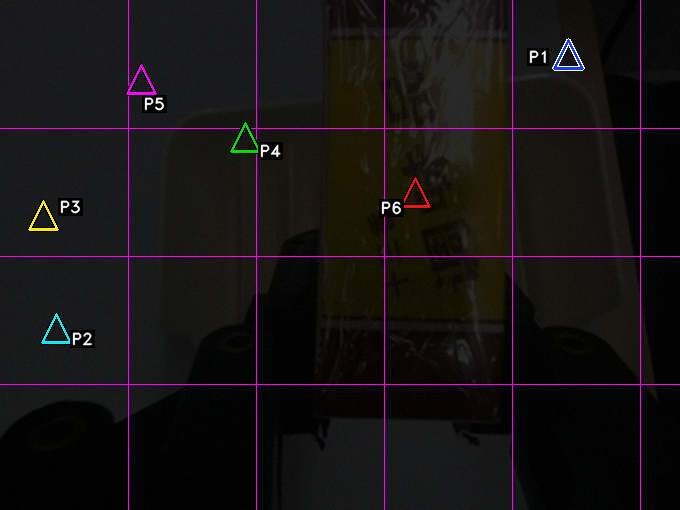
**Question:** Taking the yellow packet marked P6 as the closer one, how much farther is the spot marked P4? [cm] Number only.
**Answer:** 20.9

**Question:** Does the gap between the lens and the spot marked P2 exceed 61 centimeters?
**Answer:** no

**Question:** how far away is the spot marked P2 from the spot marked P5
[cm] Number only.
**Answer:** 21.5

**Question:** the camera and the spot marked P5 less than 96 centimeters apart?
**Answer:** yes

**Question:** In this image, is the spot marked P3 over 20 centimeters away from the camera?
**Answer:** yes

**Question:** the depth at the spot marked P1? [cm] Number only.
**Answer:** 34.5

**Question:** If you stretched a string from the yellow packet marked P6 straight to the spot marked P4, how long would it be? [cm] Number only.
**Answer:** 22.9

